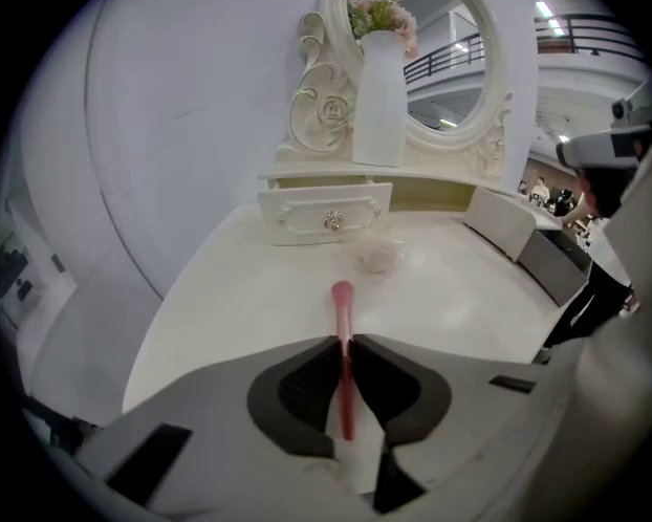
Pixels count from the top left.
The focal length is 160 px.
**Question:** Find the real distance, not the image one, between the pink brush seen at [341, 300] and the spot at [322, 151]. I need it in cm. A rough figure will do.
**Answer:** 30 cm.

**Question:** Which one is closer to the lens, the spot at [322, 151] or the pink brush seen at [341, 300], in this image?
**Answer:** The pink brush seen at [341, 300].

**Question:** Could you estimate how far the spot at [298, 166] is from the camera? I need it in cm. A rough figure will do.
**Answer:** 24 cm.

